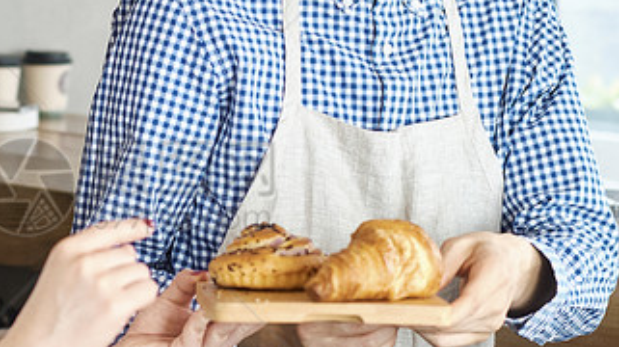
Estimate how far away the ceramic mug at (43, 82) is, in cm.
361.1
